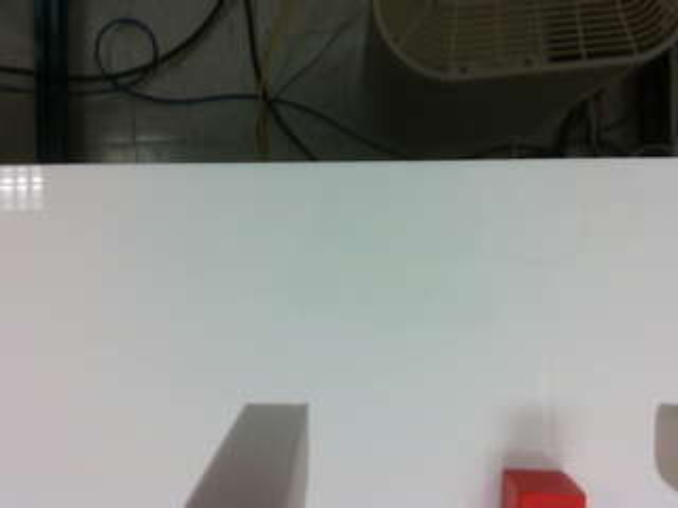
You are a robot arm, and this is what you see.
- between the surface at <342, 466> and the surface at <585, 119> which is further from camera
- The surface at <585, 119> is deeper.
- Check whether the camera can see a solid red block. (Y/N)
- Y
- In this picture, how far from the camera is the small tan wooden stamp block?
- I can't find the small tan wooden stamp block in this picture.
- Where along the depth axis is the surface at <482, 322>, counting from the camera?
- It's 30.0 cm away.
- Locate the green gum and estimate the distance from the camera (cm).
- I don't see any green gum in this image.
